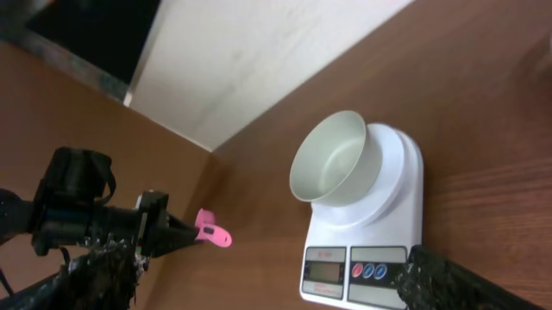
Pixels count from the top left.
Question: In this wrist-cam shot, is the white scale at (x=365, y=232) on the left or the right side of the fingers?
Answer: right

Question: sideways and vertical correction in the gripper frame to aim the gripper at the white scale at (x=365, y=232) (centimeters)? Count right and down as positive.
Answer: 9.8, 13.2

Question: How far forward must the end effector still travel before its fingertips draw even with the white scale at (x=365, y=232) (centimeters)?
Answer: 16.9

